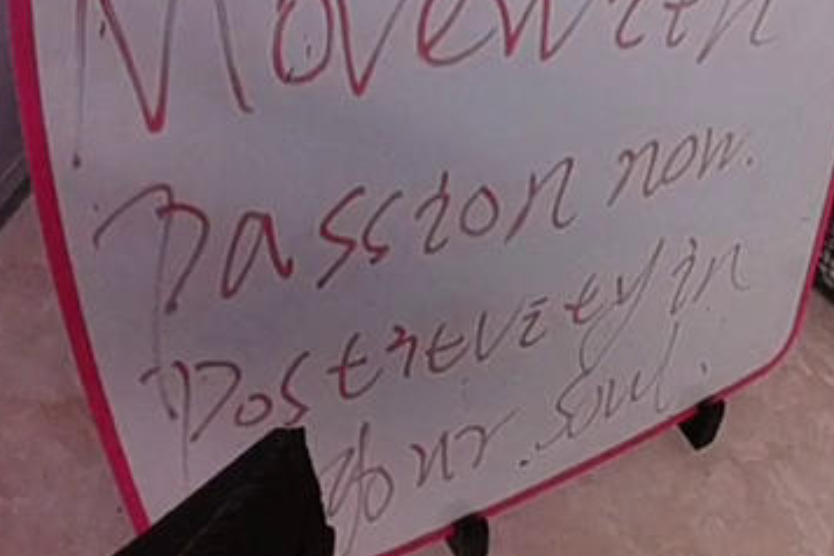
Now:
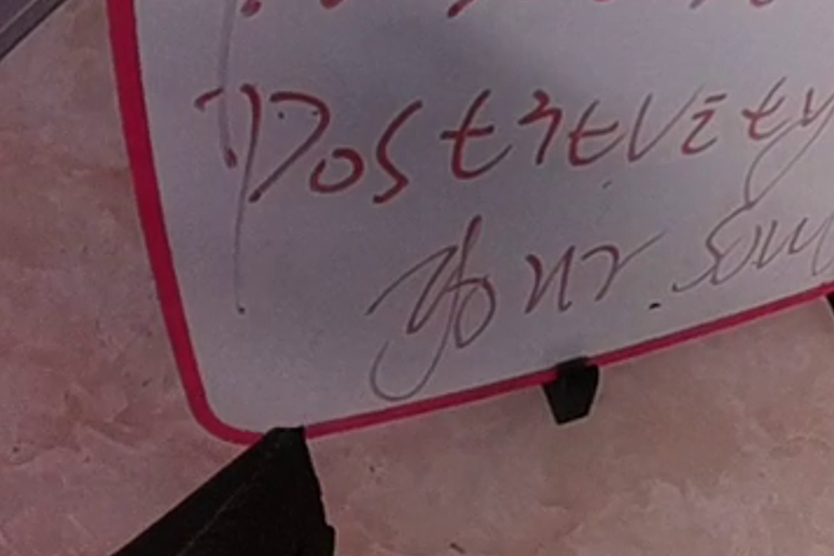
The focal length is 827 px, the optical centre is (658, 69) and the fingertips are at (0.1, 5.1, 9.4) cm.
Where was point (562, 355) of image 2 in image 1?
[455, 514]
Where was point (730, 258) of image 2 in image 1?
[579, 415]
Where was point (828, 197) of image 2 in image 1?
[655, 351]
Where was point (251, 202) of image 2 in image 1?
[191, 441]
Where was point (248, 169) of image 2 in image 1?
[186, 419]
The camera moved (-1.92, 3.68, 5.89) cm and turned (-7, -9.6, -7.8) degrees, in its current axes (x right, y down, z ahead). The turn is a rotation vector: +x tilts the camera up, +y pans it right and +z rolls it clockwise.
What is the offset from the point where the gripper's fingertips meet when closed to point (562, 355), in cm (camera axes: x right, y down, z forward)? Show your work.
Same point in image 1: (455, 514)
Lens distortion: too large to triangulate
Depth by eye ≈ 27.5 cm
Right of the camera ≈ -3.4 cm
Down from the camera ≈ 10.0 cm
From the fingertips = (right, down, depth) − fingertips = (-3.4, 10.0, 27.5) − (0.1, 5.1, 9.4) = (-3.5, 4.9, 18.1) cm
Between the fingers? no
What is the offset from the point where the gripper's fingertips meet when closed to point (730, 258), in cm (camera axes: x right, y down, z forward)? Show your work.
Same point in image 1: (579, 415)
Lens distortion: too large to triangulate
Depth by eye ≈ 29.4 cm
Right of the camera = (x − centre x) × depth ÷ focal length = (730 − 658) × 29.4 ÷ 827 = 2.6 cm
Down from the camera = (y − centre y) × depth ÷ focal length = (258 − 69) × 29.4 ÷ 827 = 6.7 cm
From the fingertips = (right, down, depth) − fingertips = (2.6, 6.7, 29.4) − (0.1, 5.1, 9.4) = (2.5, 1.6, 20.0) cm
Between the fingers? no
